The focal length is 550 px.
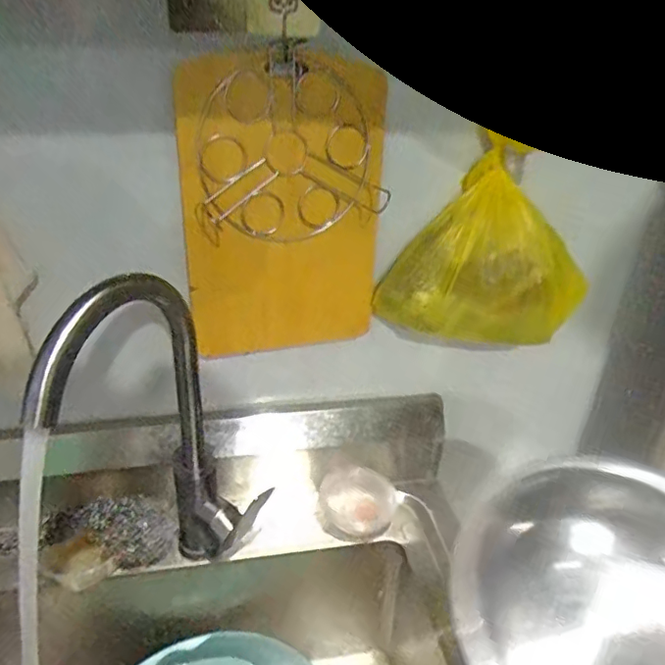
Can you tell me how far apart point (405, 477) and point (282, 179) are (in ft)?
1.264

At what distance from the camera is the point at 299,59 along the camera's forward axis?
0.473m

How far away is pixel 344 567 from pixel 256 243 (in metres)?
0.453

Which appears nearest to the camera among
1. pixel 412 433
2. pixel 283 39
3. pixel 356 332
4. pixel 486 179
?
pixel 283 39

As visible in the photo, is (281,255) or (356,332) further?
(356,332)

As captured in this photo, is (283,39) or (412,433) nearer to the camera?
(283,39)

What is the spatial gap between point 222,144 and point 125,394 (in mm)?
289

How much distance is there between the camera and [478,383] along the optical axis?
27.30 inches

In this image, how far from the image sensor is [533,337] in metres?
0.573

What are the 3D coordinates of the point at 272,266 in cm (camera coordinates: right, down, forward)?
(-5.9, -6.5, 53.5)

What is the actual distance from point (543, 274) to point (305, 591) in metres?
0.499

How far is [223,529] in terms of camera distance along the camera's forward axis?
549 millimetres

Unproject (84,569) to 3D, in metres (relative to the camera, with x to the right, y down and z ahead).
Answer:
(-0.243, 0.233, 0.536)

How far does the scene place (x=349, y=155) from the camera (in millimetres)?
509

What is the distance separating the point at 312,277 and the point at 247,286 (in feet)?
0.216

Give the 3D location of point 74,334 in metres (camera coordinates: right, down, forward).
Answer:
(-0.176, 0.002, 0.372)

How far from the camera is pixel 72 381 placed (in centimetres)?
56.1

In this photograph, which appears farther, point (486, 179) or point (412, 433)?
point (412, 433)

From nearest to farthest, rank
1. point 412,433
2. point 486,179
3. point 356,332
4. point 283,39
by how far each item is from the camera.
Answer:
point 283,39
point 486,179
point 356,332
point 412,433

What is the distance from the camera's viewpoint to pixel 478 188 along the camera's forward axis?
1.759ft

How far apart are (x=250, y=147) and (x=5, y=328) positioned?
0.984 feet

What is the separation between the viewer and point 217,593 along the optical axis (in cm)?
68.2

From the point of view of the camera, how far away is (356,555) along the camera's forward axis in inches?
28.41
